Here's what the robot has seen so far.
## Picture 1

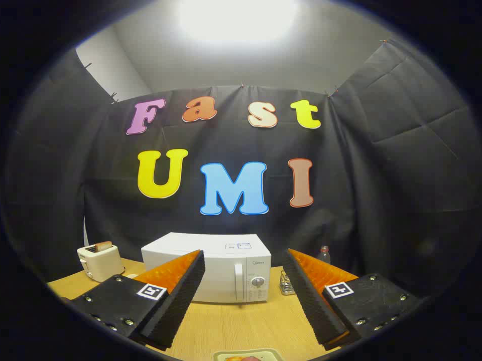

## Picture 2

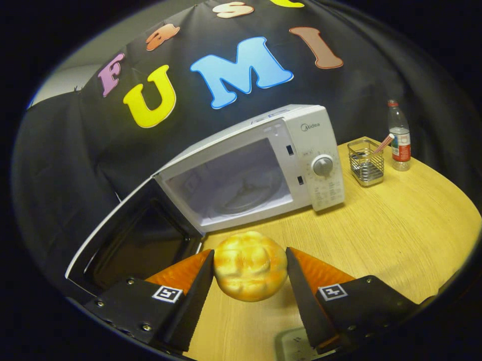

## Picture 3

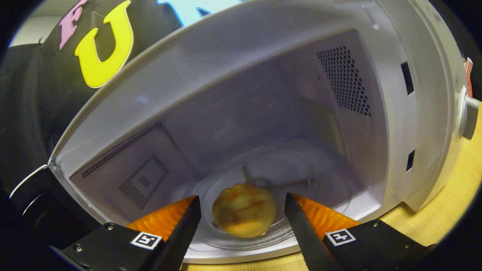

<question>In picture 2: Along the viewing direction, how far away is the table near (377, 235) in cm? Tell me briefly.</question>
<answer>Roughly 20.4 centimetres from the viewpoint.</answer>
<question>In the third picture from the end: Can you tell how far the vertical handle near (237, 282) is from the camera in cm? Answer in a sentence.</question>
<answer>The depth is 38.4 centimetres.</answer>
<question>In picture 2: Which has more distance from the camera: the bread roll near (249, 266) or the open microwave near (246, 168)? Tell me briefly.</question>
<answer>The open microwave.</answer>
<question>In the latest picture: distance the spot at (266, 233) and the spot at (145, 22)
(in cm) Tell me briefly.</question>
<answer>Close to 59.9 centimetres.</answer>
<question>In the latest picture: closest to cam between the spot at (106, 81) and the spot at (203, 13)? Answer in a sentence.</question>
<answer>The spot at (203, 13) is closer to the camera.</answer>
